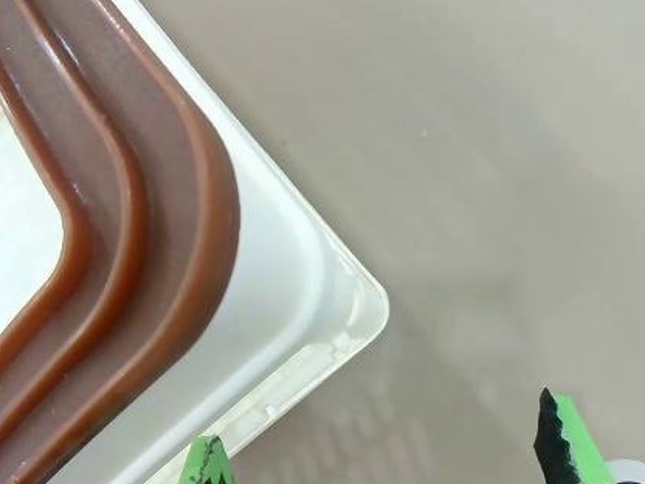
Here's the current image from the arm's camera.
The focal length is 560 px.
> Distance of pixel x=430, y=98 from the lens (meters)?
0.261 m
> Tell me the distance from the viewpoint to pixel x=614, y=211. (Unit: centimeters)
23.5 cm
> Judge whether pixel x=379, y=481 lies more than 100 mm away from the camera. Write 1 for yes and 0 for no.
1
